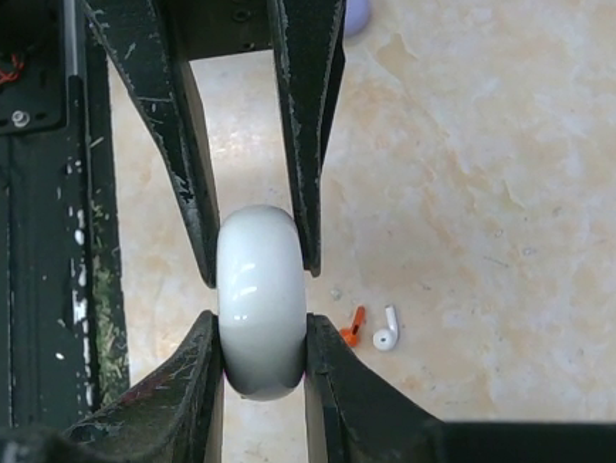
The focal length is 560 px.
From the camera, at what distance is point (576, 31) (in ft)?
1.497

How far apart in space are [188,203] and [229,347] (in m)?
0.042

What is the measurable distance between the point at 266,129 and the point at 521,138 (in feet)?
0.658

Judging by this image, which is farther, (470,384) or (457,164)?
(457,164)

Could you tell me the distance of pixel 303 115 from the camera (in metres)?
0.138

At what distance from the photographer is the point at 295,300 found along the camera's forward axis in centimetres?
12.4

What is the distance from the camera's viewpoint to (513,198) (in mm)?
427

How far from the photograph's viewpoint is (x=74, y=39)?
48.9 cm

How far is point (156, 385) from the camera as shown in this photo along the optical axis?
9.2 cm

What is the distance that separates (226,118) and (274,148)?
49 mm

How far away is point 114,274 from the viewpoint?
437mm

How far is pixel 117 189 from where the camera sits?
45.4 cm

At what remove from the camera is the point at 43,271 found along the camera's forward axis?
1.432 feet

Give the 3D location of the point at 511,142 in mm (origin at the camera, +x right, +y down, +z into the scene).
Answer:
(157, -68, 437)

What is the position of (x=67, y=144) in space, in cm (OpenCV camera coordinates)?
(-20.3, -7.4, 46.4)

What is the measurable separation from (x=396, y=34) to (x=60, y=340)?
1.199ft

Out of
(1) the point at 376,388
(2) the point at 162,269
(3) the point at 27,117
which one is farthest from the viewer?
(3) the point at 27,117

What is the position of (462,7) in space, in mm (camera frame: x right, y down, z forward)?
(127, -185, 469)

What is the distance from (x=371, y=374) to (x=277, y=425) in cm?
32.1

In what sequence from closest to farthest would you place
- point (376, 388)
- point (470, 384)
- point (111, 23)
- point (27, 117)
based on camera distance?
1. point (376, 388)
2. point (111, 23)
3. point (470, 384)
4. point (27, 117)

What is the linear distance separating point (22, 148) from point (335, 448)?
18.27 inches

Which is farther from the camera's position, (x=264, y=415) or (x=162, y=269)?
(x=162, y=269)

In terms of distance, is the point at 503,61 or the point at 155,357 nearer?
the point at 155,357
